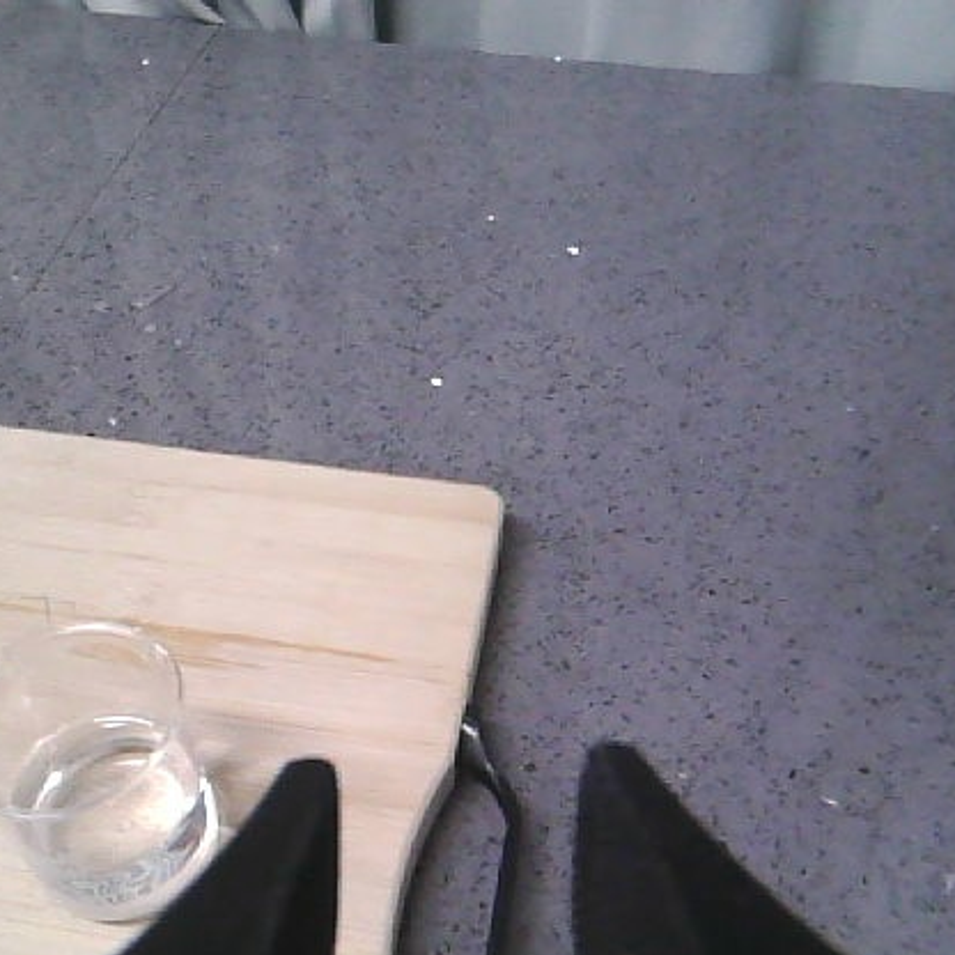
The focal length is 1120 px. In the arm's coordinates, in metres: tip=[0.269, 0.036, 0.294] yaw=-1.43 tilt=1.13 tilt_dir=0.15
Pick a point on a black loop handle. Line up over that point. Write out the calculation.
Black loop handle: pixel (471, 919)
Spot straight below the gripper: below the picture
Gap right in the picture ~ -0.007 m
Gap up in the picture ~ 0.070 m
Picture right, in the arm's axes = (cos(yaw), sin(yaw)) = (cos(-1.43), sin(-1.43)) = (0.140, -0.990)
Picture up, in the arm's axes = (-sin(yaw), cos(yaw)) = (0.990, 0.140)
Move = gap right * picture right + gap up * picture up = -0.007 * (0.140, -0.990) + 0.070 * (0.990, 0.140) = (0.068, 0.017) m
New position = tip + move = (0.269, 0.036) + (0.068, 0.017) = (0.337, 0.053) m
Distance to move = sqrt(0.068**2 + 0.017**2) = 0.070 m
Already lined up (within 0.02 m)? 0.070 >= 0.02, so no
